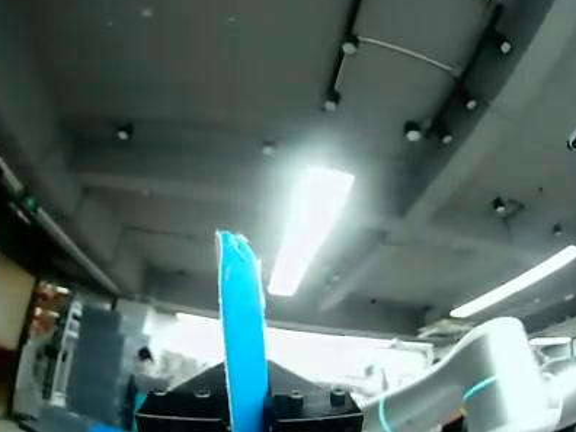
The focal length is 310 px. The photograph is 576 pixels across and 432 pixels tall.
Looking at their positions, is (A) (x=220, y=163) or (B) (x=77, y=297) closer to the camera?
(A) (x=220, y=163)

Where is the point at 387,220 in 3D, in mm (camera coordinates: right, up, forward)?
(933, -24, 2784)

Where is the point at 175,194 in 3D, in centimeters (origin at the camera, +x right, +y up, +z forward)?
(-111.7, 23.6, 293.9)

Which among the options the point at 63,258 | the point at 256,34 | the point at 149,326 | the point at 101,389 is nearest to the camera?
the point at 101,389

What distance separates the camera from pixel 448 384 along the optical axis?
0.348m

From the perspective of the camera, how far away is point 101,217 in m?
3.443

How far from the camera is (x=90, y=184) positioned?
2.912 m

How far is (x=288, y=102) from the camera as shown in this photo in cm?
231.8

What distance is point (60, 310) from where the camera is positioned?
3.655m

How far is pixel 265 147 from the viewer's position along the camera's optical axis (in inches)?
106.88

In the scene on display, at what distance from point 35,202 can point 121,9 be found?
97.27 inches

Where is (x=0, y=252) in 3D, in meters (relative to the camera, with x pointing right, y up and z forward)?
(-4.001, -0.360, 2.899)

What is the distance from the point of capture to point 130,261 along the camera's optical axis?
419.8cm

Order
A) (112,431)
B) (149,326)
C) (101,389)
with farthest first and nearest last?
(149,326) > (101,389) > (112,431)

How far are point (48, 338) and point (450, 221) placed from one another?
5.606m

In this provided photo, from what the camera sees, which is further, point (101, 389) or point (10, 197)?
point (10, 197)

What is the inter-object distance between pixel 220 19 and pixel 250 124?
96.8 centimetres

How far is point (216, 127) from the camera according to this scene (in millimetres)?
2587

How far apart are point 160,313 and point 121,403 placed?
11.410 ft

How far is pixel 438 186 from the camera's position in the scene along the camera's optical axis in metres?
2.238

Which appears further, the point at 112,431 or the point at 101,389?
the point at 101,389

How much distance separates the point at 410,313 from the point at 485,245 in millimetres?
2527

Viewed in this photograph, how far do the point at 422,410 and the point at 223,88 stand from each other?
7.870 feet
